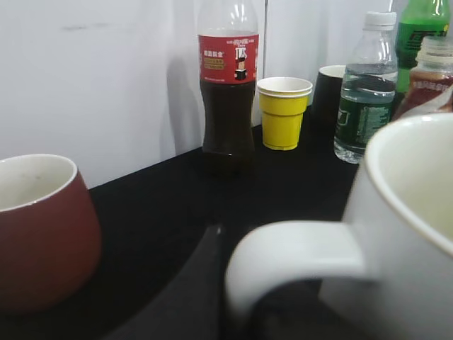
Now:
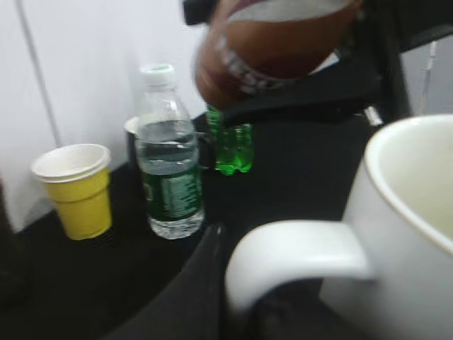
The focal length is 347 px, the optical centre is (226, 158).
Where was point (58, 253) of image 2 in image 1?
[259, 154]
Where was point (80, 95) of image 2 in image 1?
[285, 41]
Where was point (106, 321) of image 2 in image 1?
[308, 198]
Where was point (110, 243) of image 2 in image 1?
[299, 156]
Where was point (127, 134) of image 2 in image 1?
[319, 79]
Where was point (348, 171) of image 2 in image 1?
out of view
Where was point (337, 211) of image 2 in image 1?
out of view
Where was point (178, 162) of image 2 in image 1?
[383, 93]
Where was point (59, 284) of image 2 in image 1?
[266, 170]
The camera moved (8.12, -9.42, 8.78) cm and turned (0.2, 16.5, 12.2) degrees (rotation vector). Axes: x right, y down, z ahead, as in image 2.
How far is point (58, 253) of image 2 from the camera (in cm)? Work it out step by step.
In image 1: (259, 154)
Lens distortion: small
Corrected for the turn = (259, 154) rotated by (-0.2, -16.5, -12.2) degrees = (157, 159)
Disparity in x = 157 − 58 = 99 px
Pixels from centre = 157 − 226 = -69 px
Depth = (focal length × move right − pixels from centre × move ahead) ÷ disparity = (347 × 8.12 − (-69) × 8.78) ÷ 99 = (2817.64 − (-605.82)) ÷ 99 = 3423.46 ÷ 99 = 34.6 cm
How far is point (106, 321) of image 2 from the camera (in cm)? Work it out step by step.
In image 1: (308, 198)
Lens distortion: small
Corrected for the turn = (308, 198) rotated by (-0.2, -16.5, -12.2) degrees = (214, 191)
Disparity in y = 191 − 321 = -130 px
Pixels from centre = 191 − 158 = 33 px
Depth = (focal length × move down − pixels from centre × move ahead) ÷ disparity = (347 × (-9.42) − 33 × 8.78) ÷ (-130) = (-3268.74 − 289.74) ÷ (-130) = -3558.48 ÷ (-130) = 27.4 cm
